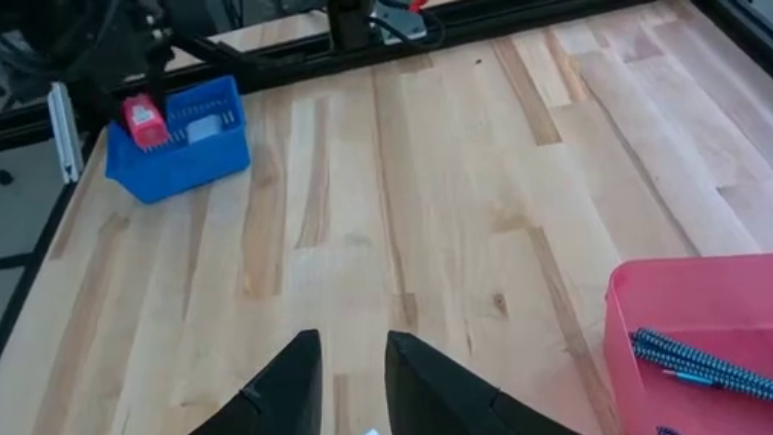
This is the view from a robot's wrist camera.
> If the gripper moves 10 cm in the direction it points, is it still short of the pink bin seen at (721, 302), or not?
Yes.
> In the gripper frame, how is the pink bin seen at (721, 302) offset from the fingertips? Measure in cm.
Using the gripper's own axes, the move from the fingertips to the pink bin seen at (721, 302) is 24 cm to the right, 7 cm down and 18 cm forward.
